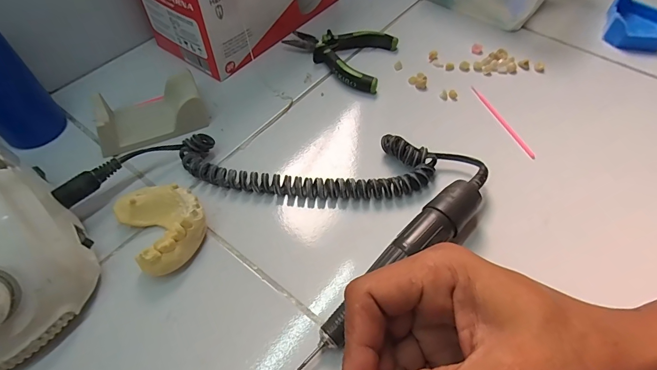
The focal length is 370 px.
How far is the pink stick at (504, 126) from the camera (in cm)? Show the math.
Opposite edges: (470, 86), (535, 159)
Actual size across the view: about 8.9 cm
Apparent size = sqrt((535 - 470)^2 + (159 - 86)^2) = 98 px
Depth = focal length * actual size / apparent size = 370 * 8.9 / 98 = 33.6 cm
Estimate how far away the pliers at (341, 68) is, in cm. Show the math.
Opposite edges: (281, 40), (376, 87)
Actual size across the view: about 11.1 cm
Apparent size = sqrt((376 - 281)^2 + (87 - 40)^2) = 106 px
Depth = focal length * actual size / apparent size = 370 * 11.1 / 106 = 38.7 cm
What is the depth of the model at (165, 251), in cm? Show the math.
Opposite edges: (141, 188), (178, 269)
Actual size across the view: about 6.3 cm
Apparent size = sqrt((178 - 141)^2 + (269 - 188)^2) = 89 px
Depth = focal length * actual size / apparent size = 370 * 6.3 / 89 = 26.2 cm
